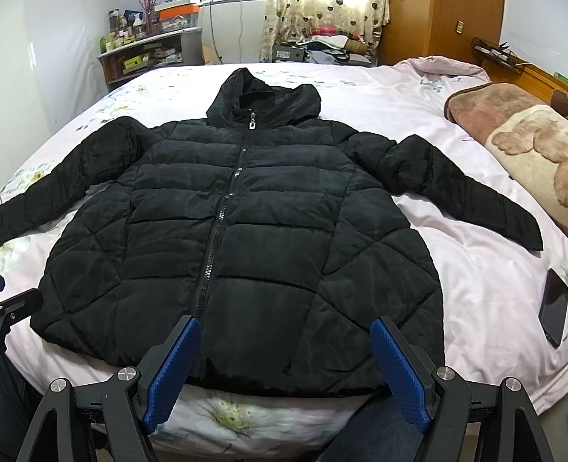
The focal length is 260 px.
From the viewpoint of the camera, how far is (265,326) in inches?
9.17

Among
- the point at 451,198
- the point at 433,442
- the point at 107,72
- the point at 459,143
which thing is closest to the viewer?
the point at 433,442

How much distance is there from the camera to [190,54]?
5.112 ft

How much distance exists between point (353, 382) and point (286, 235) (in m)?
0.178

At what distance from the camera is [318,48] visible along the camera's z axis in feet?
5.097

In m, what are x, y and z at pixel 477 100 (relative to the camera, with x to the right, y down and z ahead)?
(0.677, -0.476, 0.654)

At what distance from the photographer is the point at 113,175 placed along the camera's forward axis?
409 millimetres

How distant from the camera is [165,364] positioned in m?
0.078

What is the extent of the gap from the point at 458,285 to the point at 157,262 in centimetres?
38.2

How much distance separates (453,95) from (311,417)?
1057 mm

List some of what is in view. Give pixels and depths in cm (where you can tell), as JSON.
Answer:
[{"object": "dark phone", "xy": [554, 306]}, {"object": "pink floral sheet", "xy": [477, 272], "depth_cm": 30.5}, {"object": "black quilted hooded jacket", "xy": [242, 238], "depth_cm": 30.3}, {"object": "wooden wardrobe", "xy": [443, 11]}, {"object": "bear-print pillow", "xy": [558, 169]}]

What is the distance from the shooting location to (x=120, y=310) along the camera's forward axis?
0.237 meters

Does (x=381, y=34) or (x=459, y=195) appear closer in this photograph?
(x=459, y=195)

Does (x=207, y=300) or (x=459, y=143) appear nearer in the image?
(x=207, y=300)

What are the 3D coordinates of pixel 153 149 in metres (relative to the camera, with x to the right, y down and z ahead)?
(-0.239, -0.155, 0.429)

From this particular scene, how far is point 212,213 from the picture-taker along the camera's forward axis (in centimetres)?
33.1

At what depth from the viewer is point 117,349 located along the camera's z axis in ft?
0.697

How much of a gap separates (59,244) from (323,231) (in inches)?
14.73
